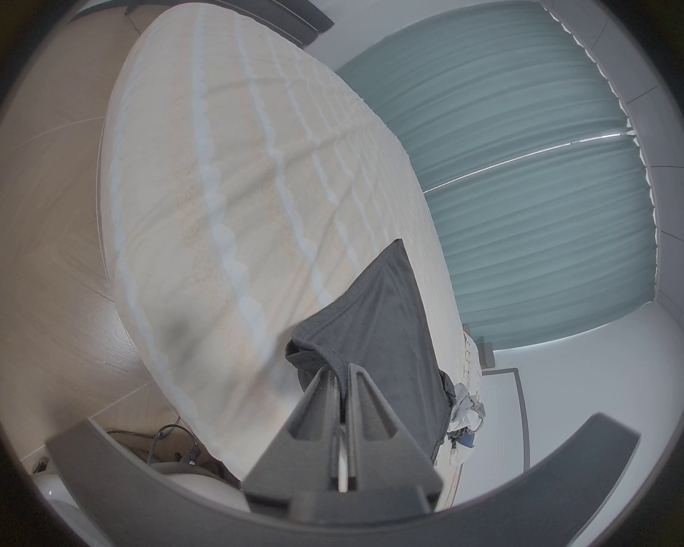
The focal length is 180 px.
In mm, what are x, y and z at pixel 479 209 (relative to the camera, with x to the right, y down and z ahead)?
(1146, -531, 1253)

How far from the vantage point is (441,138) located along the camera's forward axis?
1.197 meters

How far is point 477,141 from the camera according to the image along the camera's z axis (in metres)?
1.055

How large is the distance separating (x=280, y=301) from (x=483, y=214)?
5.672 ft

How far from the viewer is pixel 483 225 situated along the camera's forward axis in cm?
127.9

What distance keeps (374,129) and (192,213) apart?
69.1cm

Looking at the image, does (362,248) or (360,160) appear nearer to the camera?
(362,248)

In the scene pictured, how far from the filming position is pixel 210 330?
100mm

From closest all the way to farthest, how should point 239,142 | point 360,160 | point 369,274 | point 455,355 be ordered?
point 239,142 < point 369,274 < point 360,160 < point 455,355

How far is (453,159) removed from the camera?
1.216 m

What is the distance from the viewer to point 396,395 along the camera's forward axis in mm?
247

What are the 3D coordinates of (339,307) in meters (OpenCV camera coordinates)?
(-0.001, 0.037, 0.194)

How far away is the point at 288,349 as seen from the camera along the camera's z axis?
0.429 ft

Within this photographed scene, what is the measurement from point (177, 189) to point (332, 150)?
24.6 centimetres

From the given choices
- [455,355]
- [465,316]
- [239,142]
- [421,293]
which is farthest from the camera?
[465,316]

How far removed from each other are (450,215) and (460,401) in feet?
4.583

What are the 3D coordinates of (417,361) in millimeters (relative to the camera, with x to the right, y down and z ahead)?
(156, 179, 334)

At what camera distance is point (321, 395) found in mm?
67

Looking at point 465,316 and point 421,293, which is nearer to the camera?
point 421,293

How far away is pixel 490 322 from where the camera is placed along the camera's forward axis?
151.6 cm

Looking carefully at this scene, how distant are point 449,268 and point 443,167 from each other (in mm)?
899

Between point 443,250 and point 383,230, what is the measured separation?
4.802 ft

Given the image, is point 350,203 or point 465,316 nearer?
point 350,203
